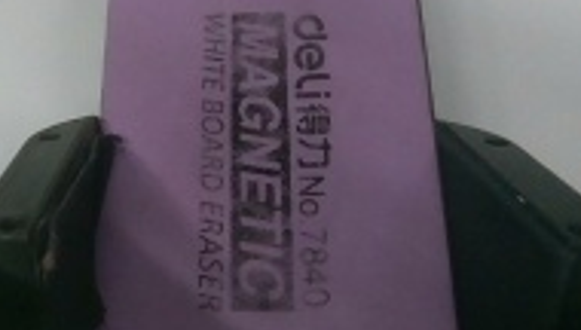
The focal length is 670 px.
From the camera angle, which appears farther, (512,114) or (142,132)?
(512,114)

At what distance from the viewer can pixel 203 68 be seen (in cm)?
9.0

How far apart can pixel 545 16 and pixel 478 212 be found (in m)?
0.073

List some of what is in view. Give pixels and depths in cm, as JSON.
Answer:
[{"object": "purple rectangular magnetic whiteboard eraser", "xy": [270, 215], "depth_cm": 8.4}]

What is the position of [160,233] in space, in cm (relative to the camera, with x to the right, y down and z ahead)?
(-1.7, 0.9, 8.3)

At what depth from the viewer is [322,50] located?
3.59 inches

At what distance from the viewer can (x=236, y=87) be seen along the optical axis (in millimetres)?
89

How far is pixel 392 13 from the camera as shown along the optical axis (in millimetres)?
93

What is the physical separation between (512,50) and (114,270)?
92mm

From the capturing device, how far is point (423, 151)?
3.43 inches

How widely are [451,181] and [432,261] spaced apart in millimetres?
11

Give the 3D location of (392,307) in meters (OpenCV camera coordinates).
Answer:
(0.012, 0.017, 0.081)

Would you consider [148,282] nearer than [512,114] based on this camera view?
Yes

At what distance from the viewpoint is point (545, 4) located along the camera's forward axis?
140 millimetres

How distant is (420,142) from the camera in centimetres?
8.7

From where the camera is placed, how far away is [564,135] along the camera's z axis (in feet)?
0.431
